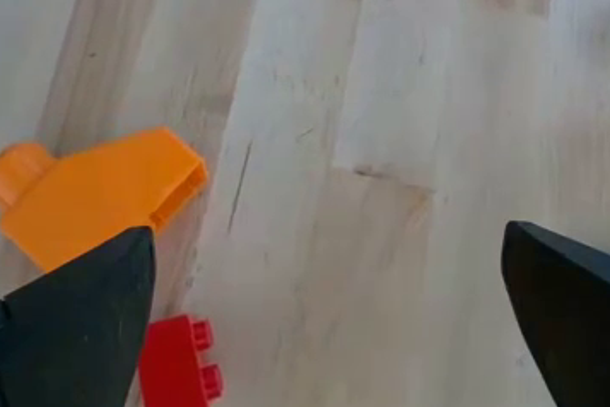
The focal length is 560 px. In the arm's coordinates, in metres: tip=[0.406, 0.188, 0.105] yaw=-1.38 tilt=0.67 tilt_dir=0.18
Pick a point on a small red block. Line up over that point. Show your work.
Small red block: pixel (180, 380)
Spot straight below the gripper: (312, 297)
Error right in the picture ≈ -0.044 m
Error up in the picture ≈ -0.028 m
Picture right, in the arm's axes = (cos(yaw), sin(yaw)) = (cos(-1.38), sin(-1.38)) = (0.190, -0.982)
Picture up, in the arm's axes = (-sin(yaw), cos(yaw)) = (0.982, 0.190)
Move = error right * picture right + error up * picture up = -0.044 * (0.190, -0.982) + (-0.028) * (0.982, 0.190) = (-0.036, 0.038) m
New position = tip + move = (0.406, 0.188) + (-0.036, 0.038) = (0.370, 0.226) m
Length of the move = sqrt((-0.036)^2 + 0.038^2) = 0.052 m
Lined up before moving (within 0.02 m)? 0.052 >= 0.02, so no
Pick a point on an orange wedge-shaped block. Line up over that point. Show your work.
Orange wedge-shaped block: pixel (74, 199)
Spot straight below the gripper: (312, 297)
Error right in the picture ≈ -0.083 m
Error up in the picture ≈ 0.029 m
Picture right, in the arm's axes = (cos(yaw), sin(yaw)) = (cos(-1.38), sin(-1.38)) = (0.190, -0.982)
Picture up, in the arm's axes = (-sin(yaw), cos(yaw)) = (0.982, 0.190)
Move = error right * picture right + error up * picture up = -0.083 * (0.190, -0.982) + 0.029 * (0.982, 0.190) = (0.013, 0.087) m
New position = tip + move = (0.406, 0.188) + (0.013, 0.087) = (0.419, 0.275) m
Length of the move = sqrt(0.013^2 + 0.087^2) = 0.088 m
Lined up before moving (within 0.02 m)? 0.088 >= 0.02, so no
